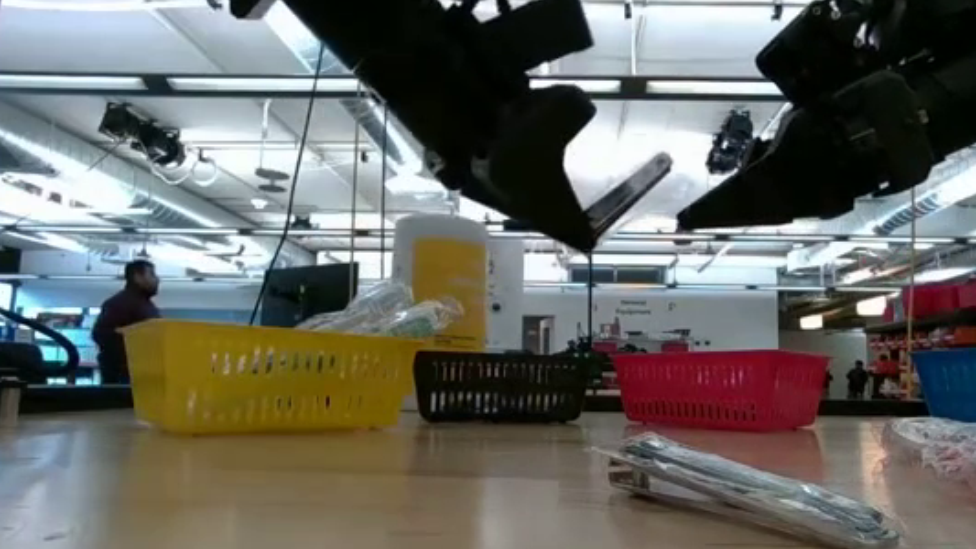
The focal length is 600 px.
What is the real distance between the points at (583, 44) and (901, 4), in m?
0.20
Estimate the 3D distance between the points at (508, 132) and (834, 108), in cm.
20.3
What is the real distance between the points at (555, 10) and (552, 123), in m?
0.09
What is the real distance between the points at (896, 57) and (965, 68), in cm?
5.1
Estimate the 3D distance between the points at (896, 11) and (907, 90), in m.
0.12
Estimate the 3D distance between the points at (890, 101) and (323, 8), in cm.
26.0
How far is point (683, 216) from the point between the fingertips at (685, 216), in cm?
1.4
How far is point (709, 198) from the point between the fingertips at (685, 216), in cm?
2.4
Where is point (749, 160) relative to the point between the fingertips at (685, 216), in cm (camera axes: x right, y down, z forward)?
4.5, -3.9, 1.8
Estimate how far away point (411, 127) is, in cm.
30.8
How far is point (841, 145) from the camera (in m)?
0.31
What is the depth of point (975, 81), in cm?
33.4
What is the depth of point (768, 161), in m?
0.33
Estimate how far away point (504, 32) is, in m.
0.30
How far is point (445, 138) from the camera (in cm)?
30.0
